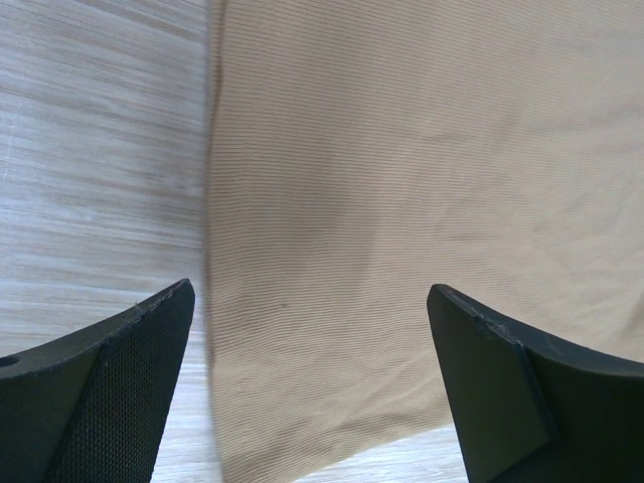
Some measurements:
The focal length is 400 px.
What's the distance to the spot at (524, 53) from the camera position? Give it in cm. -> 19.4
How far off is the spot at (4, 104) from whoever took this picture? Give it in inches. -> 5.2
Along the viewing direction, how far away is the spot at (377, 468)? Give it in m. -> 0.257
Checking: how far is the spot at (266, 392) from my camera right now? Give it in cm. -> 20.6
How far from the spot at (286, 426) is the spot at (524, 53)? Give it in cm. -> 23.1
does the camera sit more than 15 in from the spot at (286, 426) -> No.
